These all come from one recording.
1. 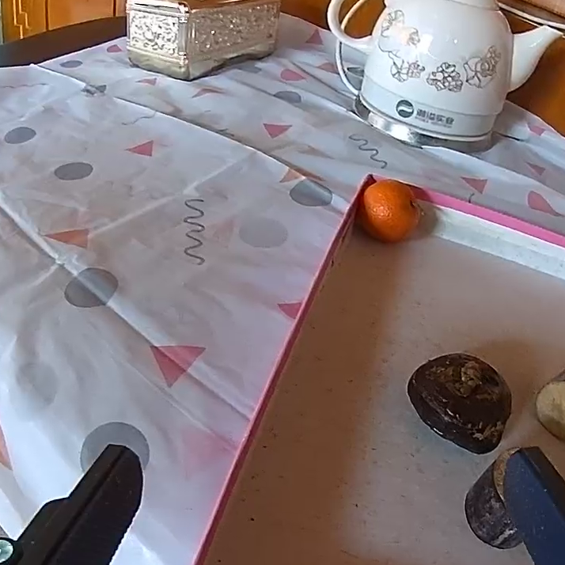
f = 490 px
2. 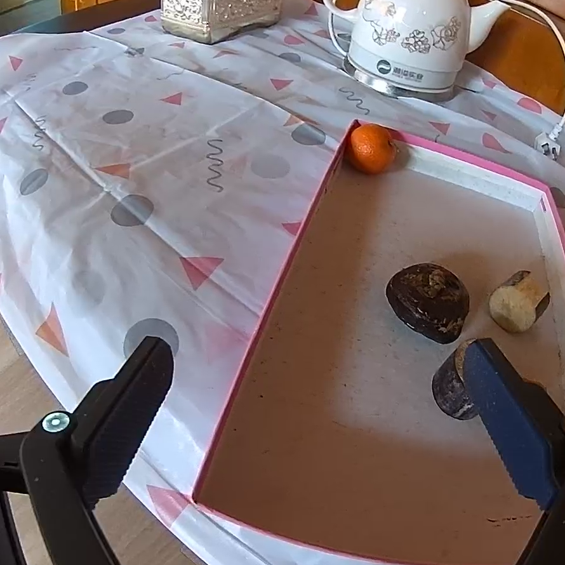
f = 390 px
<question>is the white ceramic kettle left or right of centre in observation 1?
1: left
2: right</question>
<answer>2</answer>
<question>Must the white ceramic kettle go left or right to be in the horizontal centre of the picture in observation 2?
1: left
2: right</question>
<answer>1</answer>
